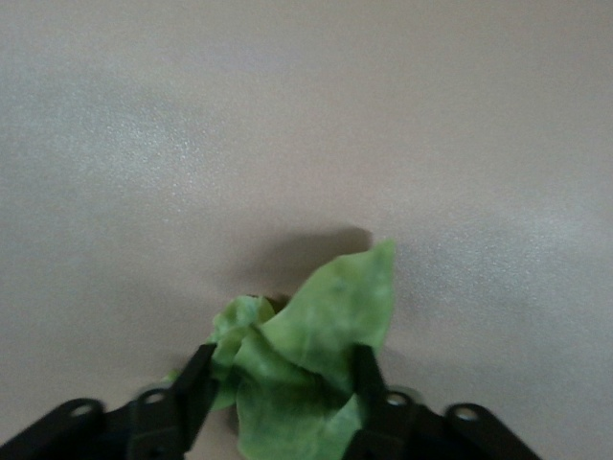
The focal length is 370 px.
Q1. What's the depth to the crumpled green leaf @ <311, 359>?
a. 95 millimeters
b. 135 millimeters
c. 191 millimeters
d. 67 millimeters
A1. b

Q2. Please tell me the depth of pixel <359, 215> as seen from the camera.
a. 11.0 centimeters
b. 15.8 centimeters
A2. b

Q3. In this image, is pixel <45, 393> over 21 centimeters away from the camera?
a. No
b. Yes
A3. a

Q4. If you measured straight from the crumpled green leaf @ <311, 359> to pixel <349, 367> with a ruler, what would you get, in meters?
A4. 0.016 meters

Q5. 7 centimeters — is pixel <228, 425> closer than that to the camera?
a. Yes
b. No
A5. b

